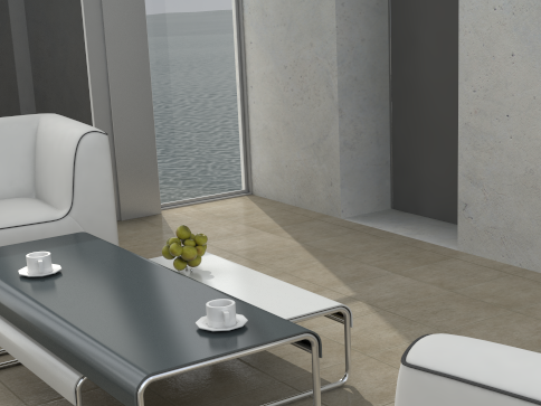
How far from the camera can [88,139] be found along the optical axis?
4009 millimetres

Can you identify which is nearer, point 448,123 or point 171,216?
point 448,123

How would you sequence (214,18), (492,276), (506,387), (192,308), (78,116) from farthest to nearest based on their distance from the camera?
(214,18) → (78,116) → (492,276) → (192,308) → (506,387)

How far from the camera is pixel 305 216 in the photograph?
5461 mm

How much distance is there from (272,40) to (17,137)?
180 cm

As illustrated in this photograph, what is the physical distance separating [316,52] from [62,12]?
1.34 metres

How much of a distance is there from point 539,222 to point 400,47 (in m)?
1.50

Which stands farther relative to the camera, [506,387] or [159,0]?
[159,0]

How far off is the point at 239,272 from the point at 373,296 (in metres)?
0.77

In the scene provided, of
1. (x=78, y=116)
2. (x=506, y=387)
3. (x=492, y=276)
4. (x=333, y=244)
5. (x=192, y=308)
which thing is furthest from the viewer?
(x=78, y=116)

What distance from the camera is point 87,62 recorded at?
5.34 meters

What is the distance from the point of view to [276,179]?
585 centimetres

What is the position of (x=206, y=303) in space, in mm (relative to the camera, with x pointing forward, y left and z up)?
(2551, 165, -260)

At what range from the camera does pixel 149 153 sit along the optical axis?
5.59 m

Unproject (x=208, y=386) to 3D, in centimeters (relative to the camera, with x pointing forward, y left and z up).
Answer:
(317, 20, -59)

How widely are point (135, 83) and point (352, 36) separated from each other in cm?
121

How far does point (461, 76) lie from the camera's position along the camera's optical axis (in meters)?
4.45

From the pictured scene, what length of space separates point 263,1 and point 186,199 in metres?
1.22

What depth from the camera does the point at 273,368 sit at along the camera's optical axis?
3.29m

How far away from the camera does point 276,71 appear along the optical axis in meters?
5.67

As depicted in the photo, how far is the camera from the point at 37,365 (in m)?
2.80

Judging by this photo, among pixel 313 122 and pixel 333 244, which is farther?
pixel 313 122

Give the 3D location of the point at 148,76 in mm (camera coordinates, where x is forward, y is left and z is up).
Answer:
(5511, 669, 689)
